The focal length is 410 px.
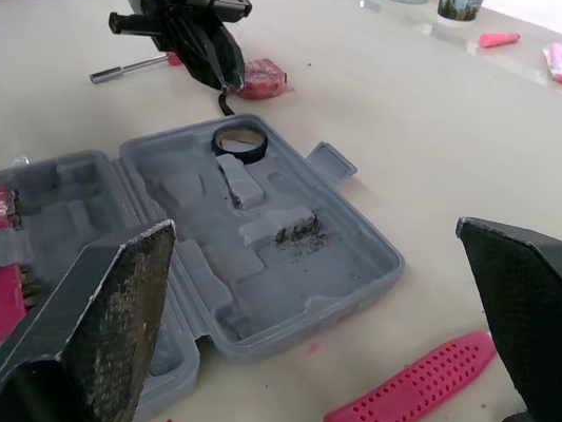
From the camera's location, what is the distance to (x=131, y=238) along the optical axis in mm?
79

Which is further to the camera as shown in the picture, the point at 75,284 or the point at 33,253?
the point at 33,253

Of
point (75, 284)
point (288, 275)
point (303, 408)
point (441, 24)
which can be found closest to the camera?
point (75, 284)

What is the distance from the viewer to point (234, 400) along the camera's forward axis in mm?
198

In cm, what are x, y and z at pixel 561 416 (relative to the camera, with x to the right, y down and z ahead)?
(4.5, 3.3, 6.7)

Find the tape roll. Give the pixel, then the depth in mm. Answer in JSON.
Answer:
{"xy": [240, 151], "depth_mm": 324}

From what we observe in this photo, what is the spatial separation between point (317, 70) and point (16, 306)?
40.3cm

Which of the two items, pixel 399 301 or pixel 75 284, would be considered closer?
pixel 75 284

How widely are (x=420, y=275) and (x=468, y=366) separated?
0.220 feet

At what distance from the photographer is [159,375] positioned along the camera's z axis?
0.644 ft

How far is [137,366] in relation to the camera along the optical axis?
7.6 centimetres

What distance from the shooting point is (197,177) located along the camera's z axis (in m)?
0.304

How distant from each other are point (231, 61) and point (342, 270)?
0.169 m

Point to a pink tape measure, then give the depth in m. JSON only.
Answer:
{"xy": [262, 78], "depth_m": 0.418}

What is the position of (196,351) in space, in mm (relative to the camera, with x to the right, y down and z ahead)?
(-39, 66, 194)

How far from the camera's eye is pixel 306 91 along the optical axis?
0.454m

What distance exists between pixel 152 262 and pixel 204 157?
0.800ft

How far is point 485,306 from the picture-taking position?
0.301ft

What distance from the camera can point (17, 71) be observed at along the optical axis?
44.9 centimetres
